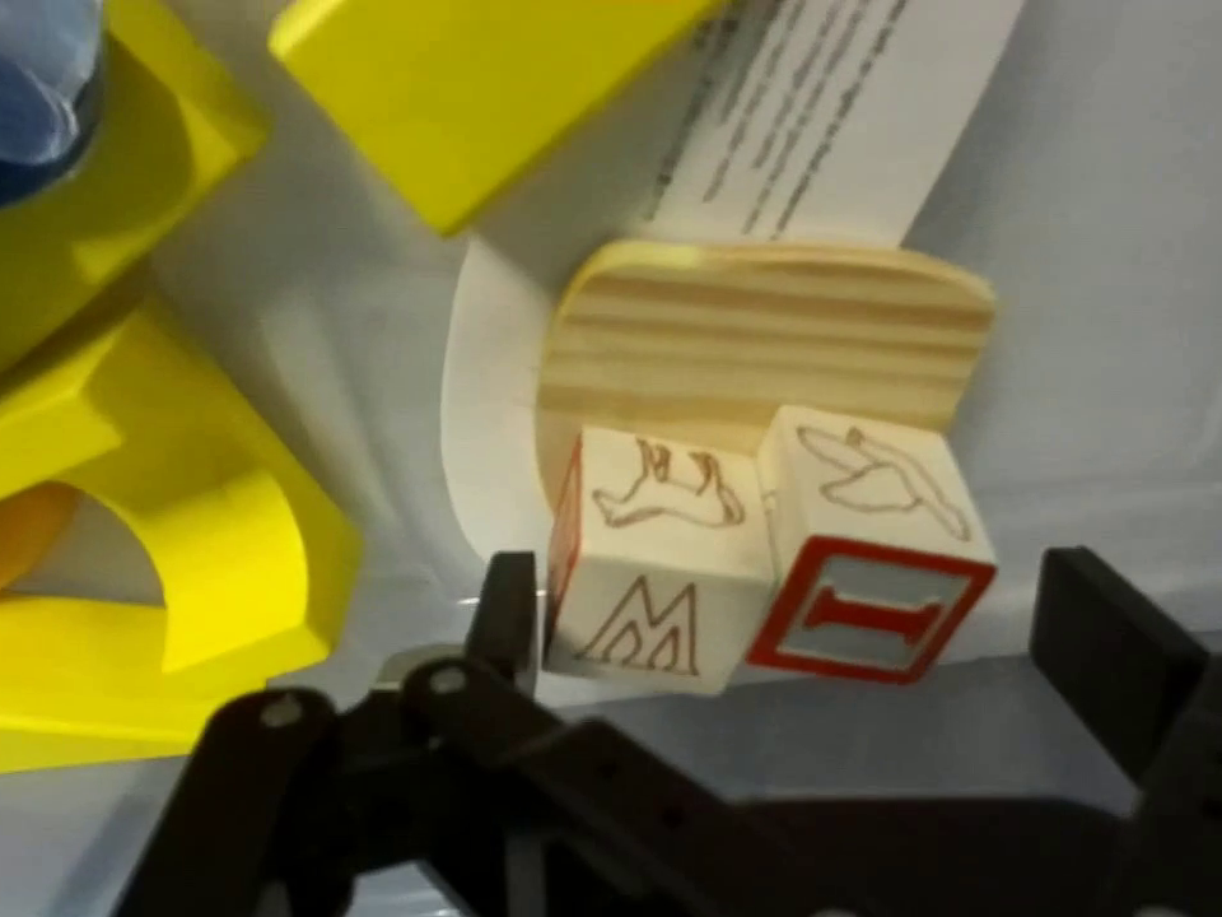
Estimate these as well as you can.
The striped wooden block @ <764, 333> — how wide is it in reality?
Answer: The striped wooden block @ <764, 333> is roughly 29 mm across.
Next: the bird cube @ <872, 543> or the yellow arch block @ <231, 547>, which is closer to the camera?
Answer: In the depth comparison of the bird cube @ <872, 543> and the yellow arch block @ <231, 547>, the closer one is the bird cube.
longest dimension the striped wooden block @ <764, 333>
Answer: The object referred to as the striped wooden block @ <764, 333> is roughly 68 mm long.
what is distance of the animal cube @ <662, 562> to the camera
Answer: The animal cube @ <662, 562> appears at a camera distance of 133 mm.
